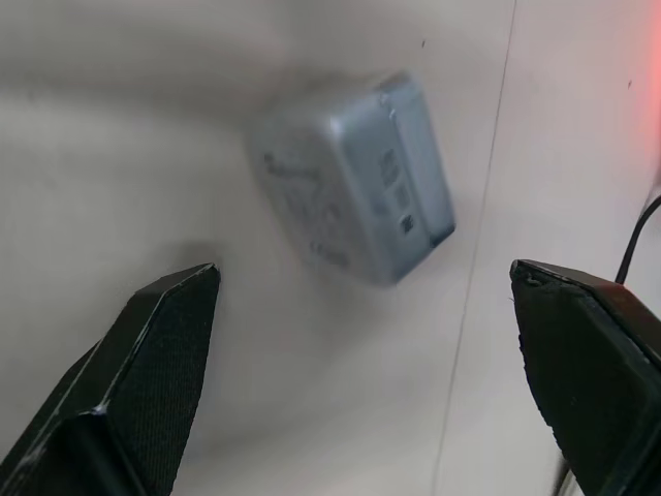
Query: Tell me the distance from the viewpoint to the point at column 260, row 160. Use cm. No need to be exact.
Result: 10 centimeters
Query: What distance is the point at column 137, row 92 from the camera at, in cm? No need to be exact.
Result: 8 centimeters
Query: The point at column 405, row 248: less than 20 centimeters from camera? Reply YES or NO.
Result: YES
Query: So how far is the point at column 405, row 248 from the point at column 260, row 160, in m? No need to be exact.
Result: 0.04 meters
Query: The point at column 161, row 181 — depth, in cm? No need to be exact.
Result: 9 centimeters
